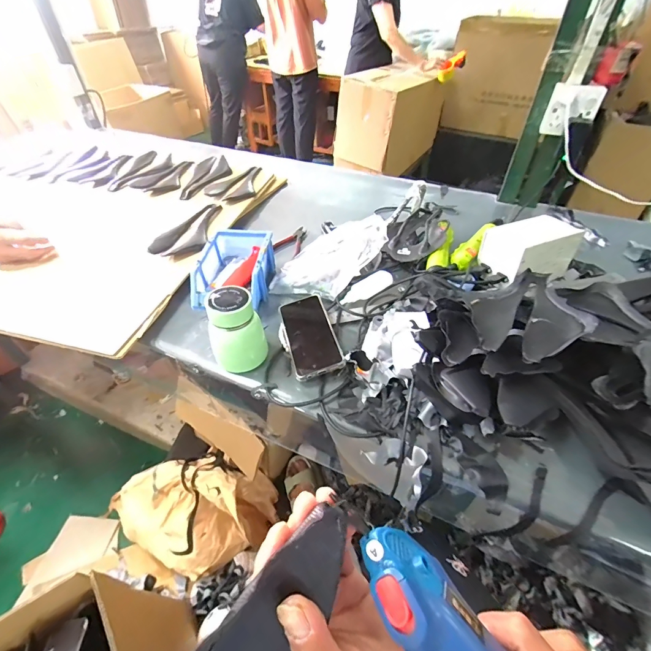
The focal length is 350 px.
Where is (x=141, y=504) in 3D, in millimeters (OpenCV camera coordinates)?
(-522, 510, 996)

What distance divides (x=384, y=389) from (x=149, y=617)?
0.70m

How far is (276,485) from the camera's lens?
997 mm

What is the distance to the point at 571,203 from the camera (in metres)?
2.05

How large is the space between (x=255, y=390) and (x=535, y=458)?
395mm

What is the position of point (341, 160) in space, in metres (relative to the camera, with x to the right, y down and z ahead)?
(0.084, -0.886, 1.886)

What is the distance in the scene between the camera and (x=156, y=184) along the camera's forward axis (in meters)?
1.01

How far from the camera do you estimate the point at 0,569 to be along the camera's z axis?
1.09 m

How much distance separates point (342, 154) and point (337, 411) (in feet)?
6.12

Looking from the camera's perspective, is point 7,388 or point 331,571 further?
point 7,388

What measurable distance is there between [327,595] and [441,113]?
2672mm

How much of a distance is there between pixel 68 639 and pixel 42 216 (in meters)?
0.89

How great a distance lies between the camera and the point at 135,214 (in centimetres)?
89.8

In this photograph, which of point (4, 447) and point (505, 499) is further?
point (4, 447)

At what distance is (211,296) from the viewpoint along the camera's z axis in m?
0.49

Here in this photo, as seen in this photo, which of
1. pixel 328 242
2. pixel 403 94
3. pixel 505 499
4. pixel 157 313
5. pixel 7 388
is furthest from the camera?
pixel 403 94

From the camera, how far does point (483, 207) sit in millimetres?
938

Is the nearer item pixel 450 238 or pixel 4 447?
pixel 450 238

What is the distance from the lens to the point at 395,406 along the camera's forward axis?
1.616 feet

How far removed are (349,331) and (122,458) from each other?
48.36 inches

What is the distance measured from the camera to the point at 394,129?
228.4cm

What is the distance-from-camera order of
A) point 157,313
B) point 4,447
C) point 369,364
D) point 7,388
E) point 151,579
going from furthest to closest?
point 7,388
point 4,447
point 151,579
point 157,313
point 369,364

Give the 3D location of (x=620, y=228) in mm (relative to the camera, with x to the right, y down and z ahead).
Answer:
(709, -234, 843)
